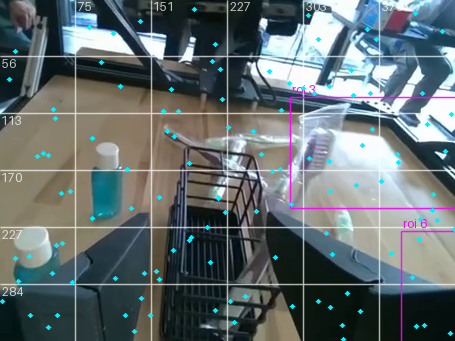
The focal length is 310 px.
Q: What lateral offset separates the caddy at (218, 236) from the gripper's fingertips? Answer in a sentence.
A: The off-center distance of the caddy at (218, 236) from the gripper centerline is 2.5 cm right.
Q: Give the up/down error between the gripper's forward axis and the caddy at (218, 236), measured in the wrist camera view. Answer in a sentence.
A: Seen from the wrist camera, the caddy at (218, 236) sits off the gripper axis vertically, at 12.8 cm down.
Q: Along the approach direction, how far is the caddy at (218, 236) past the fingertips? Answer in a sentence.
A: The approach depth from the fingertips to the caddy at (218, 236) is about 18.9 cm.
